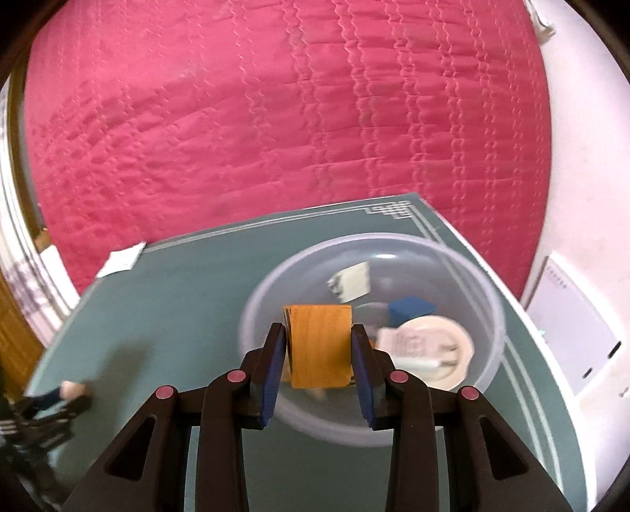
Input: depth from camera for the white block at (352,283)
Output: Roughly 231 mm
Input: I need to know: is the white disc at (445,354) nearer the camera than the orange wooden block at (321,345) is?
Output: No
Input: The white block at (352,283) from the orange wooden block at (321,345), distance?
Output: Roughly 127 mm
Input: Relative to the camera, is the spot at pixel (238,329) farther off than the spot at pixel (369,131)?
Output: No
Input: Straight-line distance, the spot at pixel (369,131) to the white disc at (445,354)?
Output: Roughly 411 mm
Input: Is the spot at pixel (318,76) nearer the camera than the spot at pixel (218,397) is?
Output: No
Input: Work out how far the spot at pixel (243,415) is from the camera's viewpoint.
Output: Roughly 63 mm
